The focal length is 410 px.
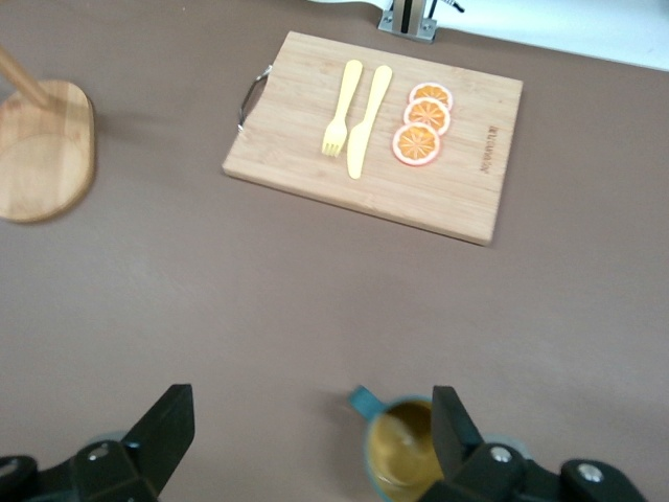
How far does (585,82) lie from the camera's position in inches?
21.24

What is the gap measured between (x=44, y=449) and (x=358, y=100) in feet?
1.700

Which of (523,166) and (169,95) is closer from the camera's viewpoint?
(523,166)

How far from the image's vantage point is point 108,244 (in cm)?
48.0

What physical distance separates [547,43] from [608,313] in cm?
39.4

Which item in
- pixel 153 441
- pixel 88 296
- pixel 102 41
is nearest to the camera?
pixel 153 441

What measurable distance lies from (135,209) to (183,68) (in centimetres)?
22.8

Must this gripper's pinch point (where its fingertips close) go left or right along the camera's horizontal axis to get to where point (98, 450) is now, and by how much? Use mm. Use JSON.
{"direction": "left", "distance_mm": 53}

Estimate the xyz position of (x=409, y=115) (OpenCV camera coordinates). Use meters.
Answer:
(0.089, -0.174, 0.503)

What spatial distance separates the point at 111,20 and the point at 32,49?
0.396 ft

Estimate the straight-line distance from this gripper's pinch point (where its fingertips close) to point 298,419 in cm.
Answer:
26.1

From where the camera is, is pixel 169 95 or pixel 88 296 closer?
pixel 88 296

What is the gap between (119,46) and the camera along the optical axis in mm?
597

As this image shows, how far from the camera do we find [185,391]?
0.484 ft

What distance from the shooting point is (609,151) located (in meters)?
0.500

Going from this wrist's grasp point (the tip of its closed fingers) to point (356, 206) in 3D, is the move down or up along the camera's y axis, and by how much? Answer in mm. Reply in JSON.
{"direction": "up", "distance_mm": 119}

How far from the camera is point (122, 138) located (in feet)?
1.756

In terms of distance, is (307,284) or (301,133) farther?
(301,133)

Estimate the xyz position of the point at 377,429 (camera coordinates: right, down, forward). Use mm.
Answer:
(35, 152, 353)

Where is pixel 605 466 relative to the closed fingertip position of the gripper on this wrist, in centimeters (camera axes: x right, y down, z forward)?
(7.5, -1.1, -6.8)

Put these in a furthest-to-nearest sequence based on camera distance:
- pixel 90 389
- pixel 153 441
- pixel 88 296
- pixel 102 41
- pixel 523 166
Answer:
pixel 102 41, pixel 523 166, pixel 88 296, pixel 90 389, pixel 153 441

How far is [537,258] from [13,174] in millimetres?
648

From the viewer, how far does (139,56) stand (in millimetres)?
587

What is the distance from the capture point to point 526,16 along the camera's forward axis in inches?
23.56

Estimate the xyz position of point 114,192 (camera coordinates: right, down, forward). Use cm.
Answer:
(-28.0, -7.8, 50.5)

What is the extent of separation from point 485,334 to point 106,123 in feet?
1.809

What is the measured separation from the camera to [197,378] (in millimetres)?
421
